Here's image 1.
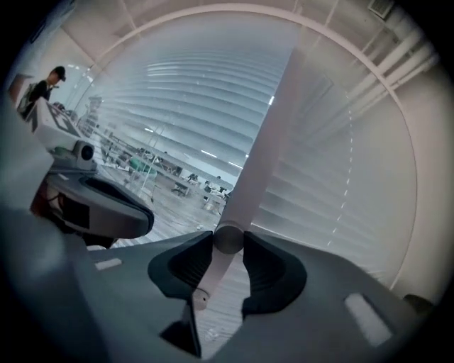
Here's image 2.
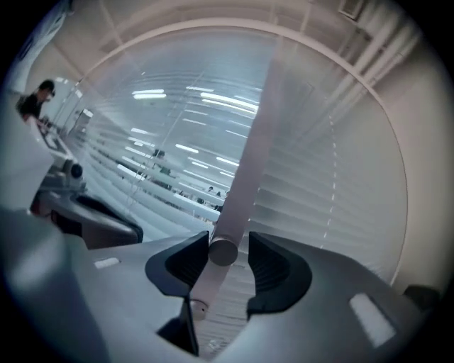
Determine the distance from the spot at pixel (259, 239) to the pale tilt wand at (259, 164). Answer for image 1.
Straight line: 3.1 inches.
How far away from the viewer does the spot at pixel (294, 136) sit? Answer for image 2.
Somewhere near 6.1 inches.
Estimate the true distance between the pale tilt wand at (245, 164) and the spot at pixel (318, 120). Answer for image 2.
Roughly 7.8 inches in a straight line.
